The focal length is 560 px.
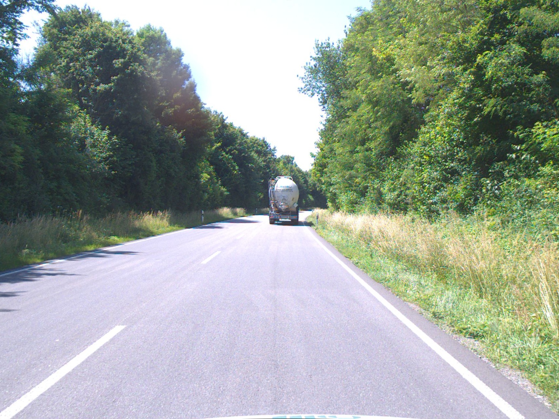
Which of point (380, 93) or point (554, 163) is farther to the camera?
point (380, 93)

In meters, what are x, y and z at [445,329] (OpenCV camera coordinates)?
(2.14, 1.48, 7.27)

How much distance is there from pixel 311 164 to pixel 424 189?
44503mm

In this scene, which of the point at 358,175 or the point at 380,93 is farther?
the point at 358,175

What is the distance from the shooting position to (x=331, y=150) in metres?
57.7

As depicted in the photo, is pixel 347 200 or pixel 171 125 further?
pixel 171 125

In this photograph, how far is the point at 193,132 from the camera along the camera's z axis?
5204cm

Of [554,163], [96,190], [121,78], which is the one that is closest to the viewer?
[554,163]

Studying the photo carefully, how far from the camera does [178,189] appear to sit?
53191 millimetres

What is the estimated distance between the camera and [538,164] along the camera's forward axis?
48.7 ft

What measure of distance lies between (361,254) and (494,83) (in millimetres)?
6258

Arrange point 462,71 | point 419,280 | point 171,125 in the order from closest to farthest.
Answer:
point 419,280 → point 462,71 → point 171,125

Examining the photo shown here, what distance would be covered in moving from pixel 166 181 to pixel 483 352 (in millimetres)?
45229

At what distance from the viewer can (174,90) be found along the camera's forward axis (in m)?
52.9

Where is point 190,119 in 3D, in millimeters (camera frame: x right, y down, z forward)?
(-8596, -8287, 54344)

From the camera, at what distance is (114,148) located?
126ft

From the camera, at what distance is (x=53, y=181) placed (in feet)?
97.1

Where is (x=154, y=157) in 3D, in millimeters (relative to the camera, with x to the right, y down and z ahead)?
(-10156, -4069, 46169)

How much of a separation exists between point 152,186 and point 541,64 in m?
33.3

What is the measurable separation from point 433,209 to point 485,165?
2730 millimetres

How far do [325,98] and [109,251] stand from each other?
3081 centimetres

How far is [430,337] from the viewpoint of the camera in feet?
22.0

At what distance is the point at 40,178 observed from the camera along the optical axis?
28.0 meters
